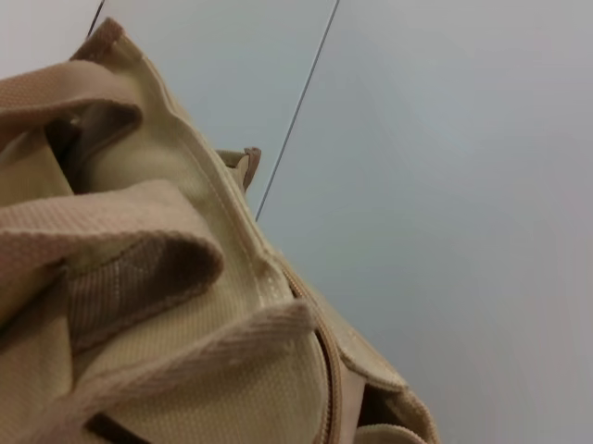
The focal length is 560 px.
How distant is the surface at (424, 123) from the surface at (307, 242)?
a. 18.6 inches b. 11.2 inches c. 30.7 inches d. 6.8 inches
d
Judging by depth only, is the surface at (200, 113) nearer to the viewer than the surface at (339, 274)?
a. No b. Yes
a
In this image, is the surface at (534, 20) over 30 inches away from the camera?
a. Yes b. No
b
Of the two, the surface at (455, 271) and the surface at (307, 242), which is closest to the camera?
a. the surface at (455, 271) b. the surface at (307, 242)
a
